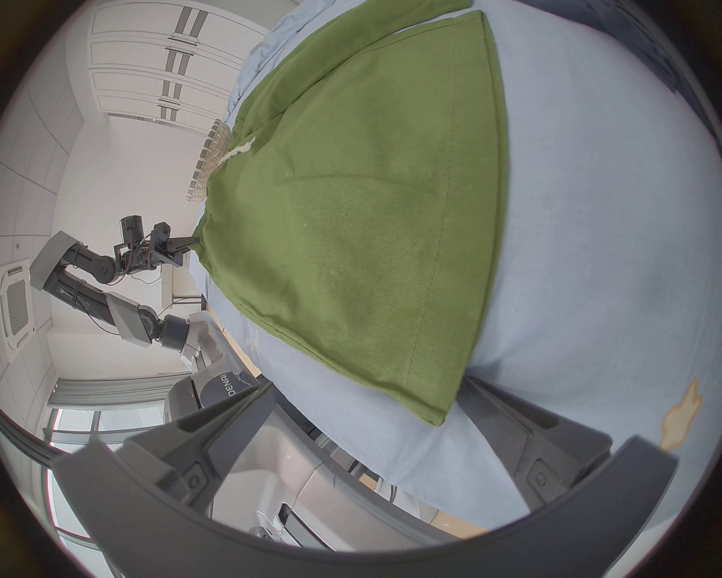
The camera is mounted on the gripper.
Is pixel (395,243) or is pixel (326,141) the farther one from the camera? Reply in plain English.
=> It would be pixel (326,141).
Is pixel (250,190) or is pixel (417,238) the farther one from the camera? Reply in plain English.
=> It would be pixel (250,190).
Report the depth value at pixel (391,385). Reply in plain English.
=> I'd estimate 8.8 cm.
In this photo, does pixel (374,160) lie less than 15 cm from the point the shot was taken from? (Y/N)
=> Y
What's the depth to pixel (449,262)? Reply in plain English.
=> Its depth is about 7.3 cm.
